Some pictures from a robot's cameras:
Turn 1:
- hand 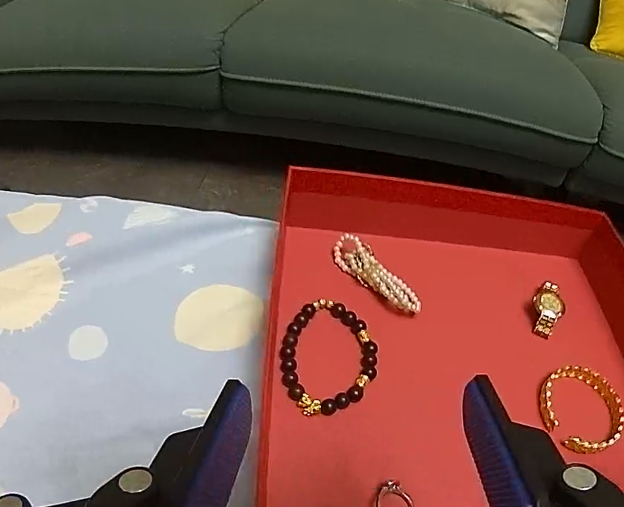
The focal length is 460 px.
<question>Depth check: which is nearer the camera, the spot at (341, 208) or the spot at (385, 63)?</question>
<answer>the spot at (341, 208)</answer>
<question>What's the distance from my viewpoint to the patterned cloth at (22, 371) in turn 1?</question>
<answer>218 millimeters</answer>
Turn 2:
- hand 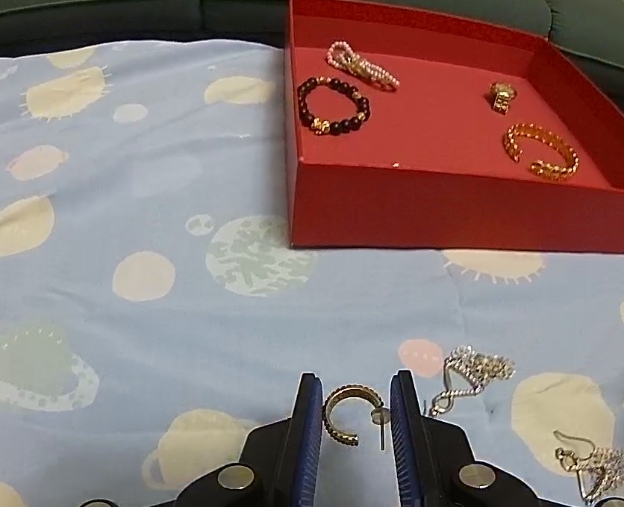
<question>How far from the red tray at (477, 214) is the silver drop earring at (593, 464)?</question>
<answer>126 millimeters</answer>
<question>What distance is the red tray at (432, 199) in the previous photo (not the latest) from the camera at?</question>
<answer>301 millimeters</answer>
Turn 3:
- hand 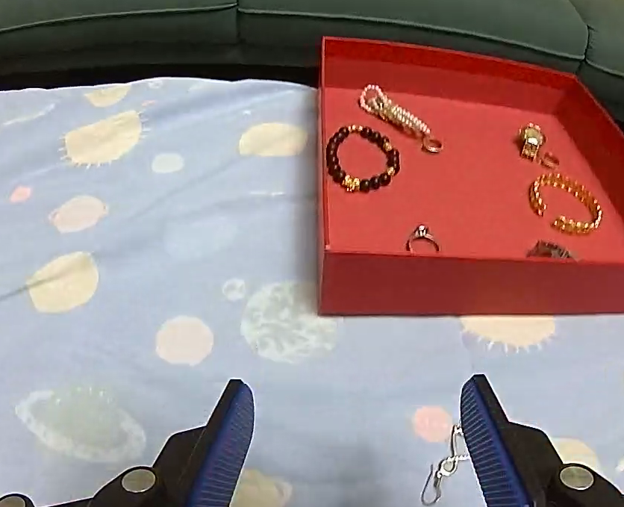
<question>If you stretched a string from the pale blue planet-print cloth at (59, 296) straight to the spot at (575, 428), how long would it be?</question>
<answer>286 millimeters</answer>
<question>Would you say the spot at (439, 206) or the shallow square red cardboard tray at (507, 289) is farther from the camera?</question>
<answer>the spot at (439, 206)</answer>
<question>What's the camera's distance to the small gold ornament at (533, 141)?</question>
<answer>339 millimeters</answer>
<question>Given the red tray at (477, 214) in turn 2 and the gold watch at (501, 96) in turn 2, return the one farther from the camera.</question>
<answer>the gold watch</answer>
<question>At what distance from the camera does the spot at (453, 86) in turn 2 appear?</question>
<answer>358 millimeters</answer>
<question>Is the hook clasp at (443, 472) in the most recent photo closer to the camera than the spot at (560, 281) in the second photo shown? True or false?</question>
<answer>true</answer>
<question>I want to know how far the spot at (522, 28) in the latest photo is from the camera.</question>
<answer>756 millimeters</answer>
